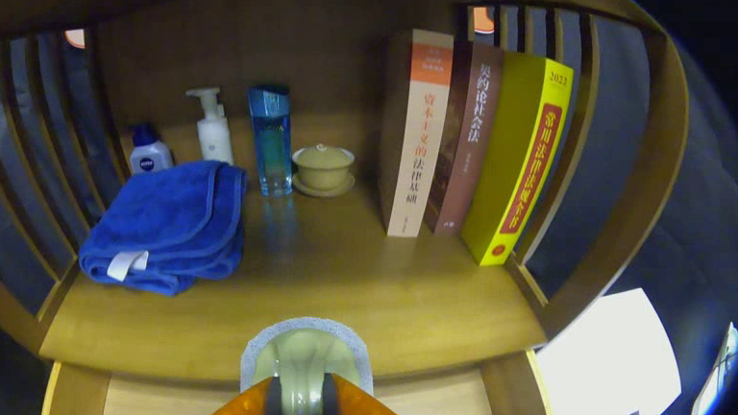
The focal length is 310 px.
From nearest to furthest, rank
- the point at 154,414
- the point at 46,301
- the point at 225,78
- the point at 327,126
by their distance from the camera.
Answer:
the point at 46,301 < the point at 154,414 < the point at 225,78 < the point at 327,126

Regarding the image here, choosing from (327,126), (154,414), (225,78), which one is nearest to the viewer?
(154,414)

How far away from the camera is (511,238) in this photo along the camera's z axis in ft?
1.15

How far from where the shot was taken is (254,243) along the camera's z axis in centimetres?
35.8

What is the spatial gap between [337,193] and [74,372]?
0.45 metres

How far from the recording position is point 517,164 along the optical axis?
295 mm

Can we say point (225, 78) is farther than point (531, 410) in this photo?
Yes

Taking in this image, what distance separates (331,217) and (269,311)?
18.4 cm

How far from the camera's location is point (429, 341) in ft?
0.87

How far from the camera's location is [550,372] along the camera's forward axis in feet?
1.13

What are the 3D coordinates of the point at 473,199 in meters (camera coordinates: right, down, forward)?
(0.133, -0.016, 0.385)

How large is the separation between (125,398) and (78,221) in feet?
0.94

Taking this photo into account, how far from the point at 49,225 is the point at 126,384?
26.4cm

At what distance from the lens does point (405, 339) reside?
265 millimetres

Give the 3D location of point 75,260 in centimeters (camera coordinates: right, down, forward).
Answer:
(-36.4, 6.0, 26.2)

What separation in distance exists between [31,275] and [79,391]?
172 mm

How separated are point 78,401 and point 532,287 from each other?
22.03 inches

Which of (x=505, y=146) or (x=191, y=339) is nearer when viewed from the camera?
(x=191, y=339)

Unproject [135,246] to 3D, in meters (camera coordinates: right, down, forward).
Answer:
(-0.237, 0.038, 0.255)

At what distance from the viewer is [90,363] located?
172 millimetres

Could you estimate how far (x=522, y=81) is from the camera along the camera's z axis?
262 millimetres

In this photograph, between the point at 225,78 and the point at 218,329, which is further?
the point at 225,78

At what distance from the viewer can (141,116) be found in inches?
14.78
